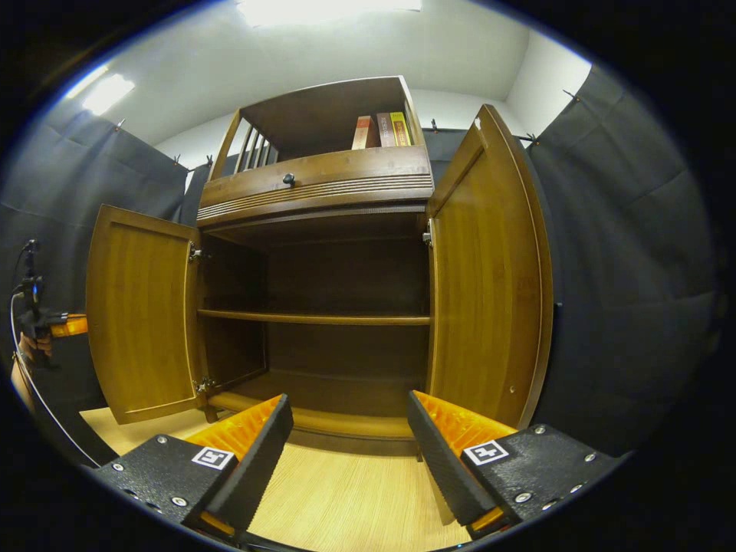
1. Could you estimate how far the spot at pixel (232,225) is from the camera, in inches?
Roughly 20 in.
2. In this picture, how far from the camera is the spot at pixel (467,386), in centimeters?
Roughly 23 cm.
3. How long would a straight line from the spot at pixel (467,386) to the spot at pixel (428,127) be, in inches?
Roughly 49 in.
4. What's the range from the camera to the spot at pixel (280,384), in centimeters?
Roughly 68 cm.
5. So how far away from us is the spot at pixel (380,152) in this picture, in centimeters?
Roughly 45 cm.
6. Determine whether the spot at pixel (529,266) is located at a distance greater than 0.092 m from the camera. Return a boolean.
True
